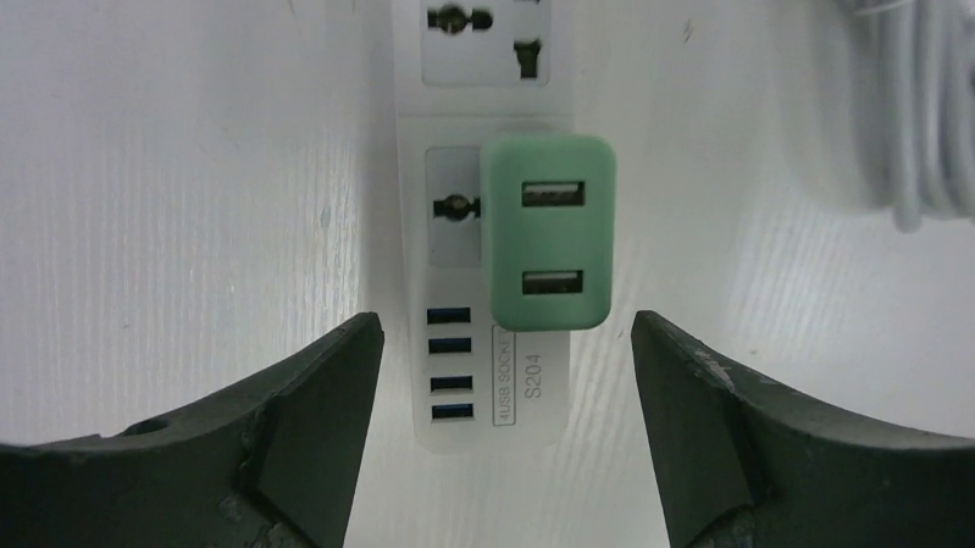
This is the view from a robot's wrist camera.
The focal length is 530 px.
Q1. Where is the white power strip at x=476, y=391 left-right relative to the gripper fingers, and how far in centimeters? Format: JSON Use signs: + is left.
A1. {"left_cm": 1}

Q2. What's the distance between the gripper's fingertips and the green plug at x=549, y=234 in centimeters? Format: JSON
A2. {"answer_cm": 5}

